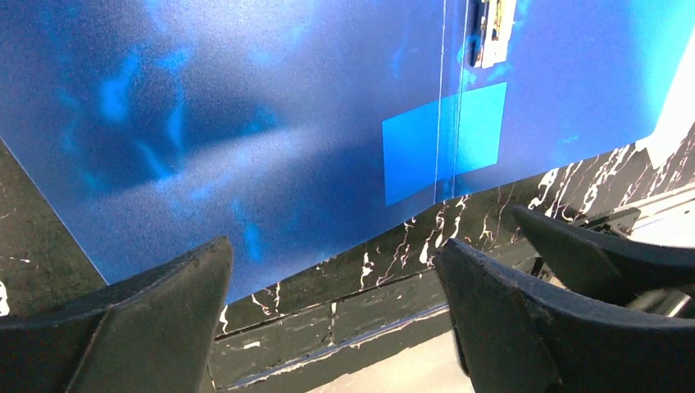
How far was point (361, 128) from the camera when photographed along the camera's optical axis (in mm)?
236

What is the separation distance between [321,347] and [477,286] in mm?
271

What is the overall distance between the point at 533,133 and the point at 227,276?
0.969ft

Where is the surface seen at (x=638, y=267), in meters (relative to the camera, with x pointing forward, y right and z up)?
(0.194, 0.165, -0.037)

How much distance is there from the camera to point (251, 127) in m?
0.202

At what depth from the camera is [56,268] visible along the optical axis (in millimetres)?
193

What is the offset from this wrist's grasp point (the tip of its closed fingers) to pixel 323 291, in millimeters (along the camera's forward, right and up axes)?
(152, -13, -60)

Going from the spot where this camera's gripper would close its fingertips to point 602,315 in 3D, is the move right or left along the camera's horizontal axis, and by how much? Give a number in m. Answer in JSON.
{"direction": "right", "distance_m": 0.052}

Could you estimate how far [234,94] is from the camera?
0.621 feet

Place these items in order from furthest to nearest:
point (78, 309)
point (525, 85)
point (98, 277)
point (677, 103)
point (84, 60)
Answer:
point (677, 103) → point (525, 85) → point (98, 277) → point (84, 60) → point (78, 309)

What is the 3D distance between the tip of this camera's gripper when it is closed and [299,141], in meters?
0.092

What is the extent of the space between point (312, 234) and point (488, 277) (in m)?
0.174

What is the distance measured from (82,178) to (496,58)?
10.52 inches

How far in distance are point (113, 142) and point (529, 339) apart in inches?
7.58

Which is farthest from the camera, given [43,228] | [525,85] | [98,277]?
[525,85]

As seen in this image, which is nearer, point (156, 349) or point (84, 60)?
point (156, 349)

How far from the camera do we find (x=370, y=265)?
31.3 cm

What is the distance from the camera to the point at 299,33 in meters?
0.188

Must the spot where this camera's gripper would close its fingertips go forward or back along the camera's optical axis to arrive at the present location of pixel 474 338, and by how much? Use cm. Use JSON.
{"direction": "back", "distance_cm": 3.9}

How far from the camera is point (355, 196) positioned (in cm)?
26.2

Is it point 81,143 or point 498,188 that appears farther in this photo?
point 498,188

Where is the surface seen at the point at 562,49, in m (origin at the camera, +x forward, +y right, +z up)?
(0.281, 0.178, 0.121)

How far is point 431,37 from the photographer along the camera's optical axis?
0.734ft

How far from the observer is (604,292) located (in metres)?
0.222

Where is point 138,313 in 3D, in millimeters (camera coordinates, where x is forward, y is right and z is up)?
(80, -46, -26)

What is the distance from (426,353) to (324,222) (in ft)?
0.936

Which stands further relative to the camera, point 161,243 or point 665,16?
point 665,16
